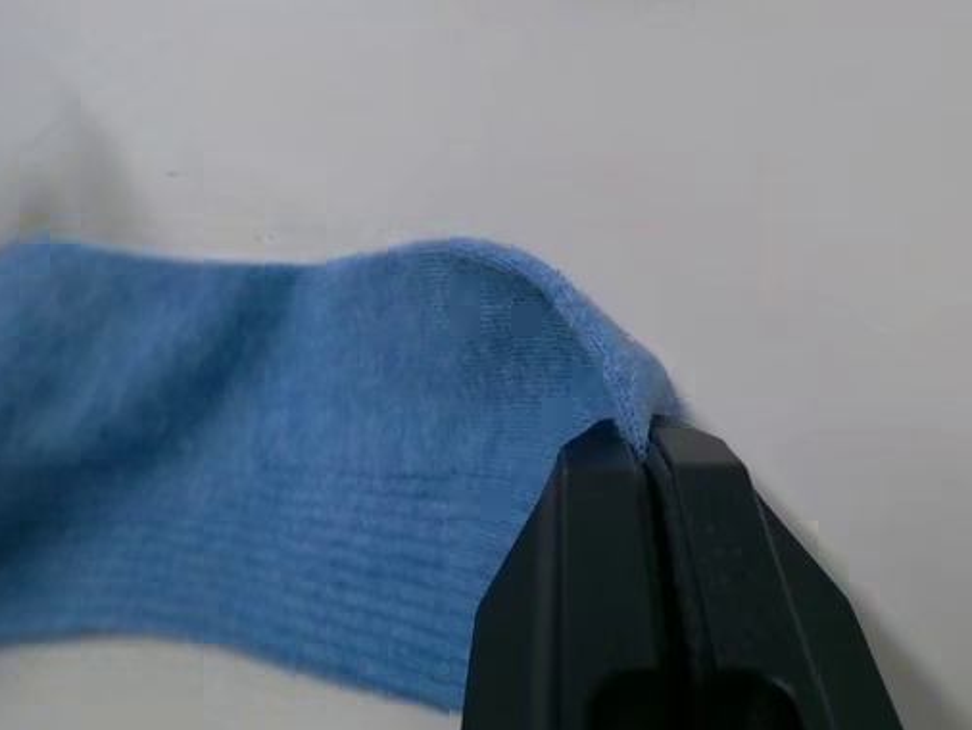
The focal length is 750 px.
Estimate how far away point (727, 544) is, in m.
0.065
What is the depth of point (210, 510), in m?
0.132
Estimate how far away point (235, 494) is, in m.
0.132
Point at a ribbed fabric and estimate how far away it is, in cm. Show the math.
Location: (285, 463)
Edges: (317, 266), (317, 673)
Size in pixels = 673 - 266 = 407 px
Physical size ~ 7.2 cm
Depth = focal length * physical size / size in pixels = 750 * 7.2 / 407 = 13.3 cm
